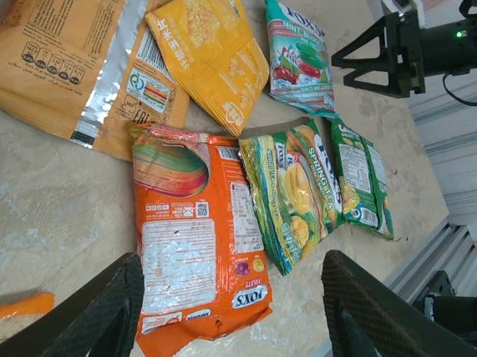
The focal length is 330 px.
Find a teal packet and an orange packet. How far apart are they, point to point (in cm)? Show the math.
Teal packet: pixel (298, 57), depth: about 40.5 cm
Orange packet: pixel (202, 265), depth: about 24.3 cm
Difference in the image plane: about 23.1 cm
Depth difference = 40.5 - 24.3 = 16.2 cm
Total distance = sqrt(difference in the image plane^2 + depth difference^2) = sqrt(23.1^2 + 16.2^2) = 28.2 cm
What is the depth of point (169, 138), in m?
0.261
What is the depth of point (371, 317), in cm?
6.2
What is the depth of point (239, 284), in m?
0.264
